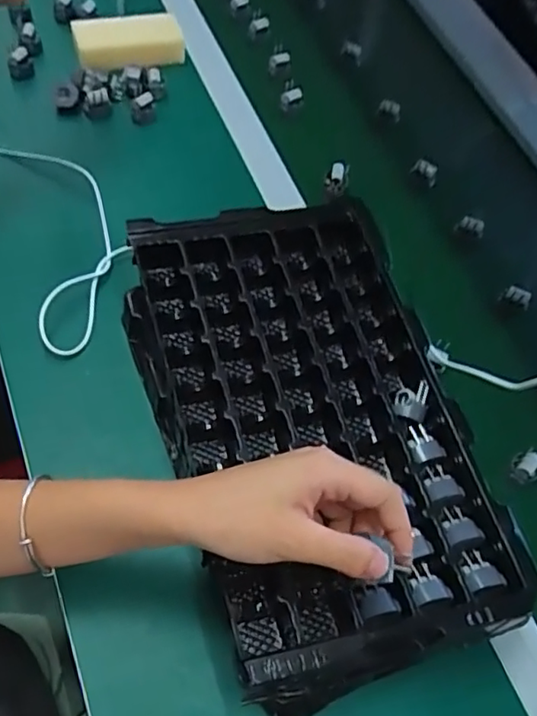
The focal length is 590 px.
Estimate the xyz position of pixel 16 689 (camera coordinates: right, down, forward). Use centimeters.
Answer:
(-19.9, 26.1, 39.5)

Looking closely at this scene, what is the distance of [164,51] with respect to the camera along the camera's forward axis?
753 millimetres

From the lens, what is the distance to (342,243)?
1.786 ft

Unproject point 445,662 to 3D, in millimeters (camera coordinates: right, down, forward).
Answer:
(127, 220, 395)

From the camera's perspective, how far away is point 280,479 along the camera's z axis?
12.42 inches

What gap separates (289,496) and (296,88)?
1.884 ft

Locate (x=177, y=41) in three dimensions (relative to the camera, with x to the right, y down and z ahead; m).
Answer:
(-0.111, -0.336, 0.757)

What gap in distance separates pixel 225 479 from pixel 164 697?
16.7cm

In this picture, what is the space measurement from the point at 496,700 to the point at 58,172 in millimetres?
617

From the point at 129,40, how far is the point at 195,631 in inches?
25.99

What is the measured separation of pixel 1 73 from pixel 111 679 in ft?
2.229

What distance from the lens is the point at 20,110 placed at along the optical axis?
2.344ft

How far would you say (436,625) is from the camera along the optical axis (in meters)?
0.335

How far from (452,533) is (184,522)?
0.191m

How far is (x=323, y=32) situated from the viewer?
0.840 metres

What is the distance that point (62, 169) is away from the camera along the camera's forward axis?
0.636m

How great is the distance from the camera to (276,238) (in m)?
0.517

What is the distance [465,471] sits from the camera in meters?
0.419
